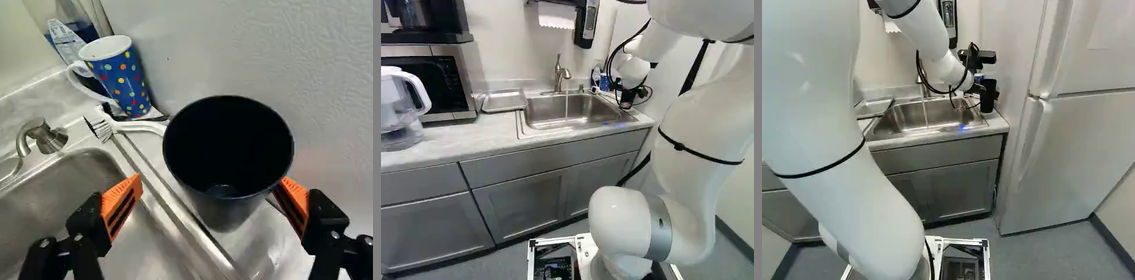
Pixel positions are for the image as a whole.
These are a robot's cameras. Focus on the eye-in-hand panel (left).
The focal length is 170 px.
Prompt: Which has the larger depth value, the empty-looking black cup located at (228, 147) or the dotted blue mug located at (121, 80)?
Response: dotted blue mug

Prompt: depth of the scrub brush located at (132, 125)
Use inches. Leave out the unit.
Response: 13.2

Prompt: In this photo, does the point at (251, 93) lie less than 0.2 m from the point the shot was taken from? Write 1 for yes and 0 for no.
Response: 1

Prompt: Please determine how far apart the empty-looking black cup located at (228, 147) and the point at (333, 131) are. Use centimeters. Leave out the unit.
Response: 9.2

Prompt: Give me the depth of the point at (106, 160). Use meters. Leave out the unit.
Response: 0.349

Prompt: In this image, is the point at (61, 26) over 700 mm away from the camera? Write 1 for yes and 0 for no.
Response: 0

